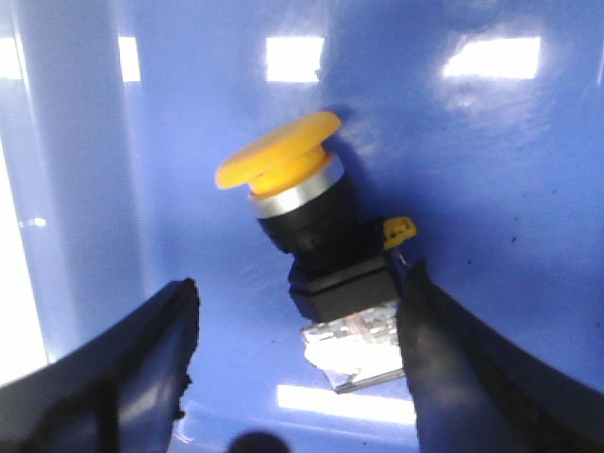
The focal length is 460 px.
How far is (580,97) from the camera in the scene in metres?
0.131

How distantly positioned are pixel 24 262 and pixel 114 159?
8.3cm

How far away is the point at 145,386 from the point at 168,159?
92 millimetres

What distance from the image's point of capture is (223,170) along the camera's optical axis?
127 mm

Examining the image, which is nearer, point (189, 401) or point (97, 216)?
point (97, 216)

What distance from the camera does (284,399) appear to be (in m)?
0.185

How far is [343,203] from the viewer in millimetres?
125

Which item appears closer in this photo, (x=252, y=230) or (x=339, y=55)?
(x=339, y=55)

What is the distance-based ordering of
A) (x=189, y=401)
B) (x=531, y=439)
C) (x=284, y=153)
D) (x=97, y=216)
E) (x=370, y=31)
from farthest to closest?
(x=189, y=401)
(x=97, y=216)
(x=370, y=31)
(x=284, y=153)
(x=531, y=439)

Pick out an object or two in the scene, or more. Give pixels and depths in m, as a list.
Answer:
- button (284, 170): 0.121 m
- blue bin (491, 170): 0.142 m

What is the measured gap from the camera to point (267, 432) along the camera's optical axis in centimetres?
18.9

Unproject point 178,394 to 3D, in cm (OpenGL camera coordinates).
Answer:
(-2.9, -4.5, -11.0)

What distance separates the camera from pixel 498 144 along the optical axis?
139 mm

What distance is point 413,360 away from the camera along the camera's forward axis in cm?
10.8

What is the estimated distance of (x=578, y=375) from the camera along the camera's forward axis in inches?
6.13

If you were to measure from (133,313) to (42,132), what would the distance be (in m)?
0.073

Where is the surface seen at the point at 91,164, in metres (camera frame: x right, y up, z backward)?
(-0.069, 0.013, -0.152)

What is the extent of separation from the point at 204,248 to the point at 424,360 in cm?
9.5
